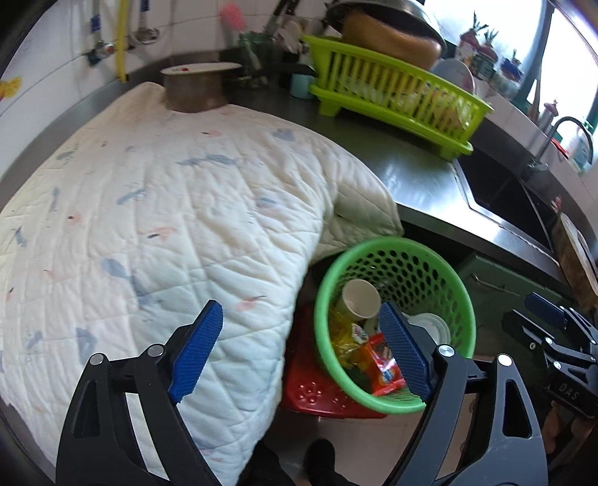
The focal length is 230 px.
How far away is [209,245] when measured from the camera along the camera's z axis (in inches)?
8.87

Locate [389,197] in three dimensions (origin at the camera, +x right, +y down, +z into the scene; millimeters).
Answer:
(130, -66, 319)

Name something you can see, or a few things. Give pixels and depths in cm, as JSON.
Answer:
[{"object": "pot", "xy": [194, 90], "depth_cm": 35.5}, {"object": "white quilt", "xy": [168, 224], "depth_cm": 23.3}, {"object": "green perforated basket", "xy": [392, 247], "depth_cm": 36.2}]

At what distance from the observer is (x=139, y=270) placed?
19.6 cm

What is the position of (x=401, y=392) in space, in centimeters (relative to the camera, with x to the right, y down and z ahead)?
(16.1, 24.2, 28.5)

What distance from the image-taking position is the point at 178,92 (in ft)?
1.172

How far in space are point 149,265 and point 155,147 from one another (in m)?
0.239

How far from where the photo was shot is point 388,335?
9.7cm

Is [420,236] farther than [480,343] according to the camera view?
No

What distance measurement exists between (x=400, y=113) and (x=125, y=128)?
1.972 feet

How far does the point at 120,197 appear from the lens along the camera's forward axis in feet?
0.807

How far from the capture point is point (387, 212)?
330 mm

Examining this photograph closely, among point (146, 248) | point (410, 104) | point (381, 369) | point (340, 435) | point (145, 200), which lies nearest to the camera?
point (146, 248)

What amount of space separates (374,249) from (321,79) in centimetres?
35.9

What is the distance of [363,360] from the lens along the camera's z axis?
1.038 ft

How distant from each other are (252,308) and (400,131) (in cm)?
52.7

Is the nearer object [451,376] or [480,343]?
[451,376]

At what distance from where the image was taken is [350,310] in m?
0.368
